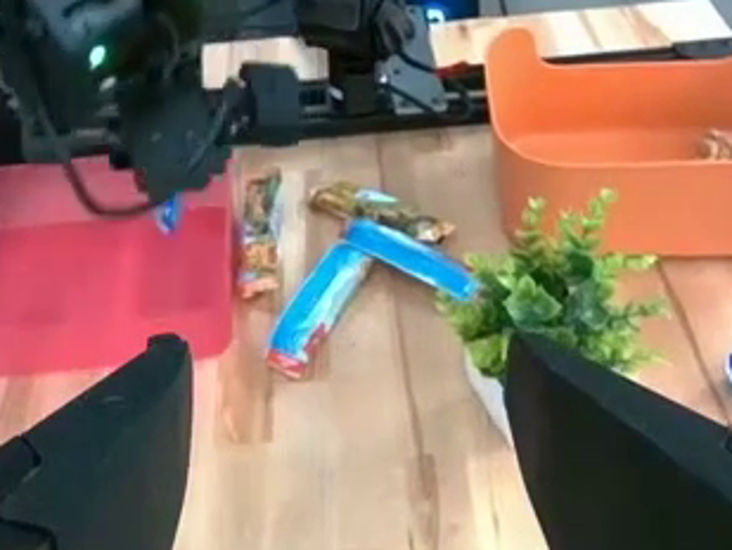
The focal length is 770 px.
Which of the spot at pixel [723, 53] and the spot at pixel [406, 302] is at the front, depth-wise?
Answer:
The spot at pixel [406, 302].
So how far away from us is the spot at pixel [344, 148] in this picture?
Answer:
75.0 cm.
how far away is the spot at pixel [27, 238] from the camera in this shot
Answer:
68.5 cm.
